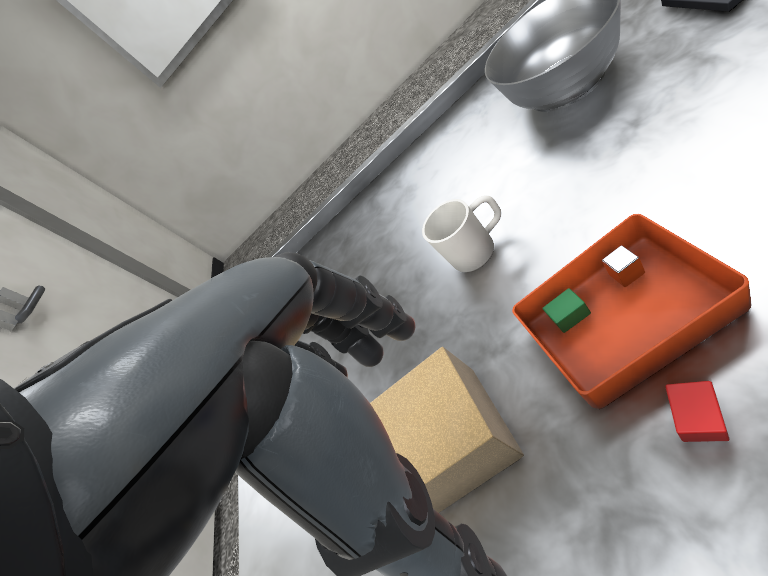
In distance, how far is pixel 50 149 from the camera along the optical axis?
300.1 cm

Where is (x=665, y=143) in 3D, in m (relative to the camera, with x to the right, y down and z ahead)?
(0.376, -0.193, 0.541)

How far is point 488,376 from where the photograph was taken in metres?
0.530

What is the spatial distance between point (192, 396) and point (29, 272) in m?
2.741

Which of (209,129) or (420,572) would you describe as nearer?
(420,572)

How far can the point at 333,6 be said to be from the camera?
297.2cm

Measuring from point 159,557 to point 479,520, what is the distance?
0.468 meters

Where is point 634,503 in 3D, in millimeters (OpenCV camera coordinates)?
(230, 198, 372)

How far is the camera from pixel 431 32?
10.692ft

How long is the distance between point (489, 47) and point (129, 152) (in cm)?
321.8

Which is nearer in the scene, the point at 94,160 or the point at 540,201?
the point at 540,201

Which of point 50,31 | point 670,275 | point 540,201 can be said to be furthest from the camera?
point 50,31

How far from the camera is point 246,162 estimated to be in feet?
11.320

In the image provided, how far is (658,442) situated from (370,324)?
14.03 inches

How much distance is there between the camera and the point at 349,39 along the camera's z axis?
3126mm

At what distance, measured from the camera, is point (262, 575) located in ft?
1.959

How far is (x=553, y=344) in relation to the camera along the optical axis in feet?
1.620

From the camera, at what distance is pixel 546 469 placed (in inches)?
16.99

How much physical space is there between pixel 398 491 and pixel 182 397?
0.184 ft

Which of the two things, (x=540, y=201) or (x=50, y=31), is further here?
(x=50, y=31)

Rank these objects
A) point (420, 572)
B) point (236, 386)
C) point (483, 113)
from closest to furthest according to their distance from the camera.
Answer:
point (236, 386) → point (420, 572) → point (483, 113)

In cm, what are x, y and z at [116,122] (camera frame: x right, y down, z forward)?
(-199.3, -123.3, 301.8)

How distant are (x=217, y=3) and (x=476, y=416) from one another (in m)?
3.278
